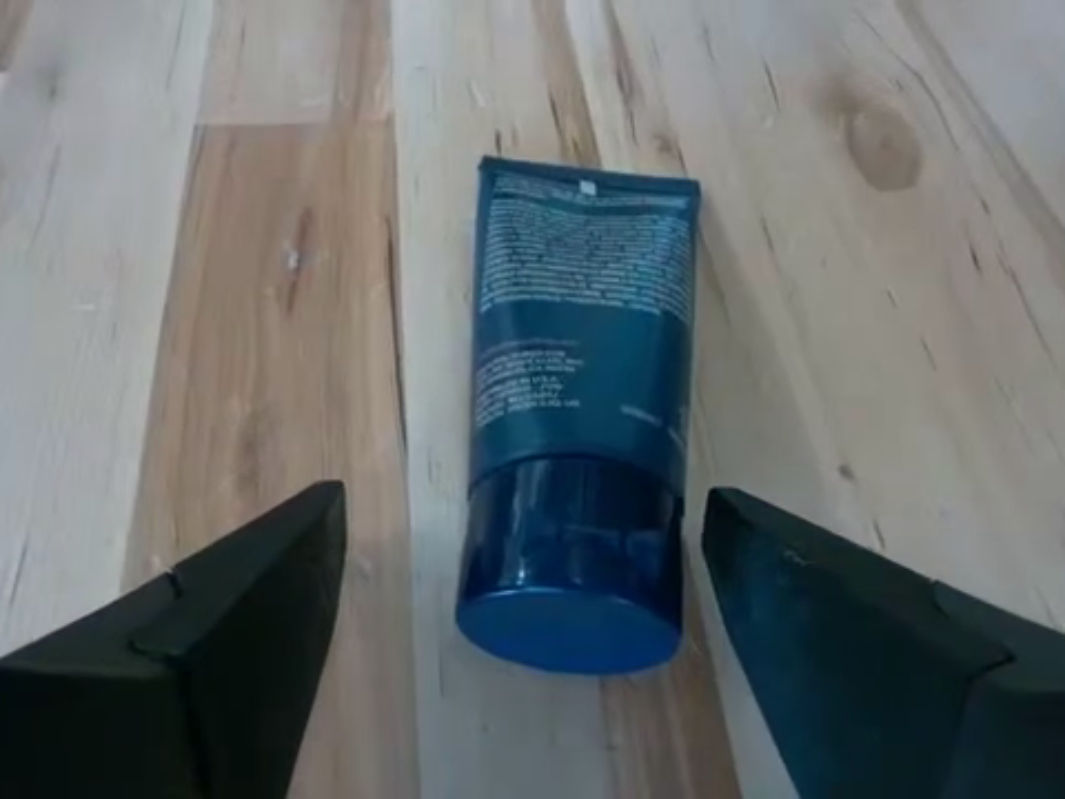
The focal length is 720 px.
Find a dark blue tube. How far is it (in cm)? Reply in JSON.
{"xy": [575, 411], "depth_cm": 9.8}
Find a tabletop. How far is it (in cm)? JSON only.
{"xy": [14, 334], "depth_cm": 12.9}
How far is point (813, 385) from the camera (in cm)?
13.0
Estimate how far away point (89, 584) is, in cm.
10.7
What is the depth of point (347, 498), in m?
0.116
